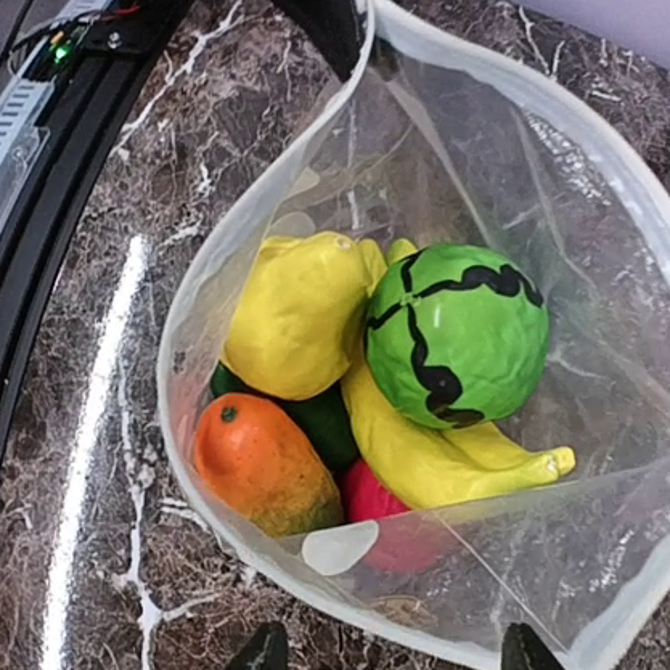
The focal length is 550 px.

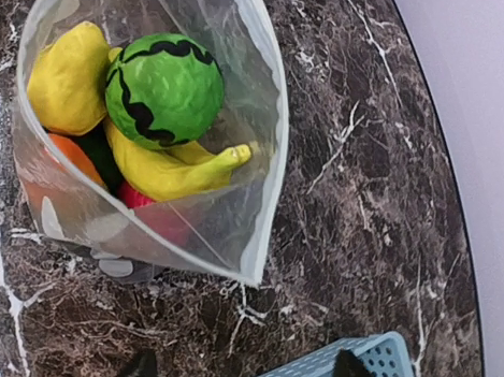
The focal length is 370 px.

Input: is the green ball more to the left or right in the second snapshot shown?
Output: left
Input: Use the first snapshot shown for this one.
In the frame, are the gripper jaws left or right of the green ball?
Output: left
